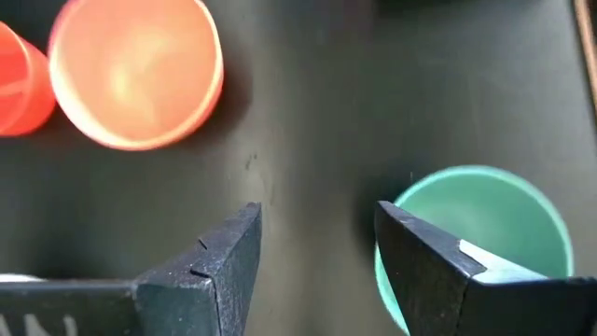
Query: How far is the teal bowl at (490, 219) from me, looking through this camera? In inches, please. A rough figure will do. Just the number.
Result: 11
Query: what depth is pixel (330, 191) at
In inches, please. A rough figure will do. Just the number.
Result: 12
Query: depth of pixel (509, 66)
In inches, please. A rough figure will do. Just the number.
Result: 12
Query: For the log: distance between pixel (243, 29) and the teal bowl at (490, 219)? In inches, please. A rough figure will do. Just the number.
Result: 12
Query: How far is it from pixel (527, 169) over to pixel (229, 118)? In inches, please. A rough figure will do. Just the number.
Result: 12
